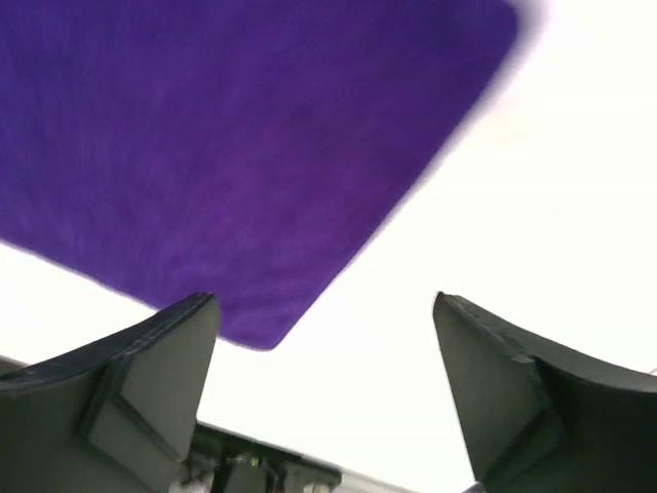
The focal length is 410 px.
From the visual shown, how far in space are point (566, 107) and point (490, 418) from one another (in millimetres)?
187

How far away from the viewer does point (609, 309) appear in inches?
11.41

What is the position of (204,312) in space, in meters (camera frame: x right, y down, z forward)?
(-0.040, 0.022, 0.133)

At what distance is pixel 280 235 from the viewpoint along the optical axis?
0.271 m

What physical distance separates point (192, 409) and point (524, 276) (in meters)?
0.238

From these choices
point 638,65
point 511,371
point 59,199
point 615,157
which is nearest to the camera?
point 511,371

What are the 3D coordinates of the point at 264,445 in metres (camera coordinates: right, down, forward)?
(-0.064, 0.207, 0.416)

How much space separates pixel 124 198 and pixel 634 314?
1.200 ft

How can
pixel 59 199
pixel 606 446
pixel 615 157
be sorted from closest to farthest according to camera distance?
1. pixel 606 446
2. pixel 615 157
3. pixel 59 199

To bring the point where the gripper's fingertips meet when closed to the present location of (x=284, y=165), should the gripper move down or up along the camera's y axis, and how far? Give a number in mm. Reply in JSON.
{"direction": "up", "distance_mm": 66}

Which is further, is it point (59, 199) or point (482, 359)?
point (59, 199)

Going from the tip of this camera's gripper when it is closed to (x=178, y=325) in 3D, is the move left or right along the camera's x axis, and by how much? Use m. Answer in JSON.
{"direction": "left", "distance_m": 0.038}

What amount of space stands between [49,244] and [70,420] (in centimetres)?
27.2

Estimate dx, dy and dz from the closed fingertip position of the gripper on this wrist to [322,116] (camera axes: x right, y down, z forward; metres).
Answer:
(0.001, -0.090, 0.076)

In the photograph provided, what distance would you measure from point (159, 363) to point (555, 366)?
88mm

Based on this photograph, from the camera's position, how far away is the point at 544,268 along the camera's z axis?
10.78 inches

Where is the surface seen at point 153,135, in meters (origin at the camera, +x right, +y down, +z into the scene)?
(-0.101, -0.064, 0.235)

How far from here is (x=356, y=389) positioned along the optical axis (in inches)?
14.04

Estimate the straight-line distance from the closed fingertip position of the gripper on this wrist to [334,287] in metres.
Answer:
0.146

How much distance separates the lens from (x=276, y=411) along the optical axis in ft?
1.249

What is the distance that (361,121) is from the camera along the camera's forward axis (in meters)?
0.226

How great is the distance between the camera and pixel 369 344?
0.324m

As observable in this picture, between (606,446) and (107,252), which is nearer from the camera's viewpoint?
(606,446)

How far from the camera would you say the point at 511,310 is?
0.972 feet

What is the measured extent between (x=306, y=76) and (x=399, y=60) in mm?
49

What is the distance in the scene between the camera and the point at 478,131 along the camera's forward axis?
226mm

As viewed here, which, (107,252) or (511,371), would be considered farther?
(107,252)
